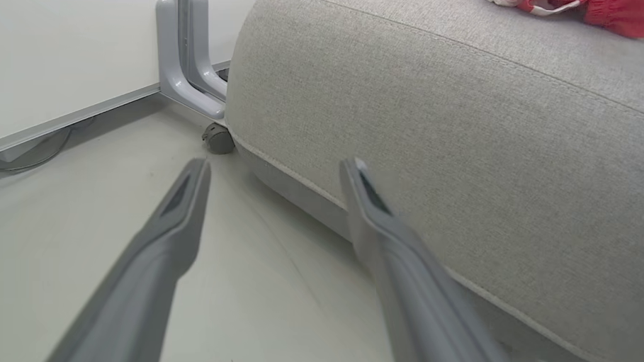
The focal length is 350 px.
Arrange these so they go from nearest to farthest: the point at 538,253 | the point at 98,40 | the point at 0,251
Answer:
the point at 538,253 → the point at 0,251 → the point at 98,40

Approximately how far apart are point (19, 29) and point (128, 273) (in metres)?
0.52

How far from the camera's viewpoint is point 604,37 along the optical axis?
32.1cm

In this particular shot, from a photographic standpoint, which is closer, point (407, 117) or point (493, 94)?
point (493, 94)

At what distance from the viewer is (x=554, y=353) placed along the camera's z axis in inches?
15.21

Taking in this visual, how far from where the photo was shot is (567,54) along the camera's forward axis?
0.968 feet

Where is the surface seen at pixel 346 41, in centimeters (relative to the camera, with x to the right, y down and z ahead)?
(2.6, -14.2, 34.3)

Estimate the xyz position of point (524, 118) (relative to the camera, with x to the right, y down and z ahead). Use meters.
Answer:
(0.164, -0.051, 0.291)

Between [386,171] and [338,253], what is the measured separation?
0.668ft

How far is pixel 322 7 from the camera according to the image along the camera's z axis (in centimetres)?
35.5

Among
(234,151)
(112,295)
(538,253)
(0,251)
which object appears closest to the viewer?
(112,295)

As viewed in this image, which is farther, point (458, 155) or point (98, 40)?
point (98, 40)

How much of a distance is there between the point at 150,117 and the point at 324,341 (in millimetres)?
528

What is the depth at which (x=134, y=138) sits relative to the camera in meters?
0.61

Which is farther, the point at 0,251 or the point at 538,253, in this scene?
the point at 0,251

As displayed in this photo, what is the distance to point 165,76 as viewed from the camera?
2.069 ft

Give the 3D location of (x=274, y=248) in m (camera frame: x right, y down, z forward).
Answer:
(-0.070, 0.098, 0.514)

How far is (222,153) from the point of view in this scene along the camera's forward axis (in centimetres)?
64.1

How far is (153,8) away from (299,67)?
1.164 ft

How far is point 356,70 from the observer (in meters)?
0.34

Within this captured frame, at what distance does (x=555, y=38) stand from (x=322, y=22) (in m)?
0.21

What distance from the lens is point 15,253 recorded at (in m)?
0.41

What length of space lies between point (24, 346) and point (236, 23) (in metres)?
0.68
